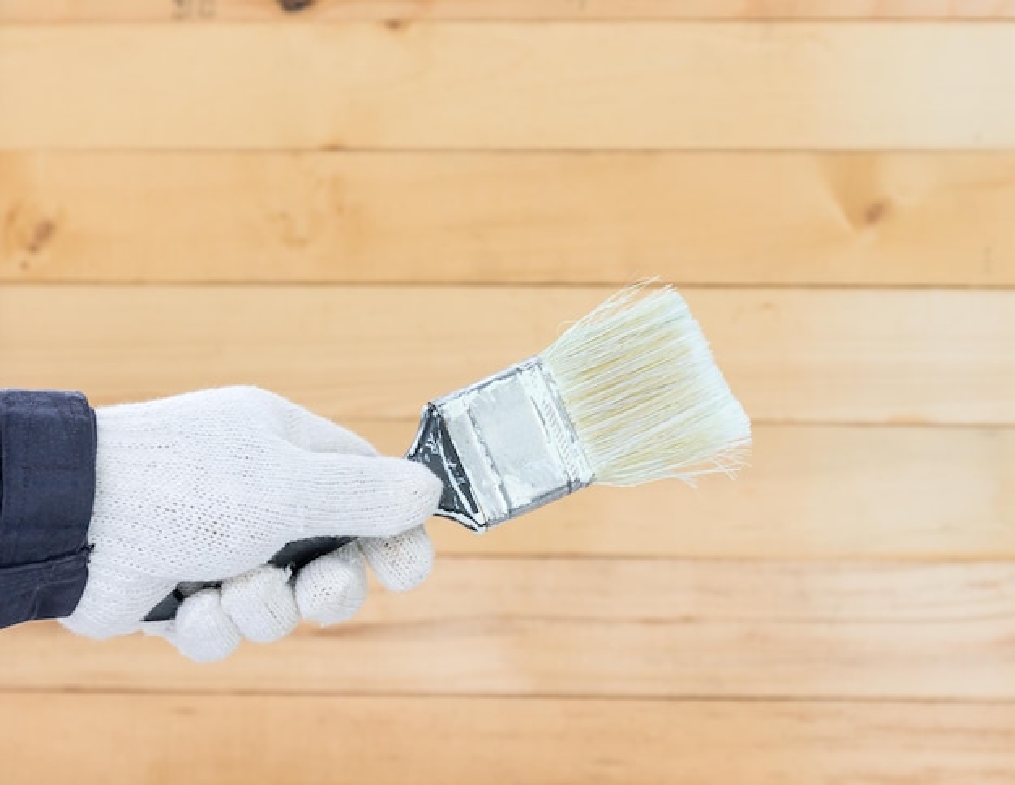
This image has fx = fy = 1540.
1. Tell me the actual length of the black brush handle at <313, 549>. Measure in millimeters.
129 millimeters
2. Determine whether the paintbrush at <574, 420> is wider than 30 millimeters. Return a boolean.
true
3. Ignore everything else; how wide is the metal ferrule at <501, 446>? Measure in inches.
2.0 inches
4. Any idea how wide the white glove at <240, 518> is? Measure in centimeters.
9.1 centimeters
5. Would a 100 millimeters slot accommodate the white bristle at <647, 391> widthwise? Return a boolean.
true
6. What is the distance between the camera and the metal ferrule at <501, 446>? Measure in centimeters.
55.6 centimeters
